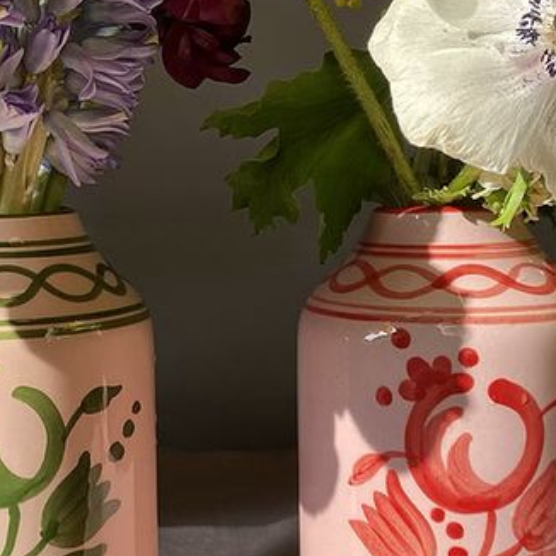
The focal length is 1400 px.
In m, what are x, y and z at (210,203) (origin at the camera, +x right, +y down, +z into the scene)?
(-0.05, -0.05, 0.95)

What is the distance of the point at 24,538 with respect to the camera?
577 mm

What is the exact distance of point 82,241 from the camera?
24.3 inches

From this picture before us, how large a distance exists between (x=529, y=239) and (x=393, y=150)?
0.07 m

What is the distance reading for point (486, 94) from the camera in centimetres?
48

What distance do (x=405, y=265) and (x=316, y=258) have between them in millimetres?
355

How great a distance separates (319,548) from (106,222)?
40cm

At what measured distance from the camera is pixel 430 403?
571mm

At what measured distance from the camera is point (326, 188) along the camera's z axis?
0.65m

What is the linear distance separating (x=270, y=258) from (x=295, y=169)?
29cm

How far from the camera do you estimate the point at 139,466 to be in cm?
61

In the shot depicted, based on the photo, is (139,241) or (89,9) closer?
(89,9)

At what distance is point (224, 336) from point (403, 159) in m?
0.37

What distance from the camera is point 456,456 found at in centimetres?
57

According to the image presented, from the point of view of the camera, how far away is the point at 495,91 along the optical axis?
1.59 ft

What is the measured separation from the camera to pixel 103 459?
0.59 metres

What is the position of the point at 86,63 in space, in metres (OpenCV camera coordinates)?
(-0.08, -0.09, 0.58)

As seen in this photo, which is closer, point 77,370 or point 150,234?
point 77,370

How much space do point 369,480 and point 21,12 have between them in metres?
0.24

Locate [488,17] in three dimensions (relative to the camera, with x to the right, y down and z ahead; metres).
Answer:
(0.07, -0.09, 0.49)

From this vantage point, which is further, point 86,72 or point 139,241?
point 139,241
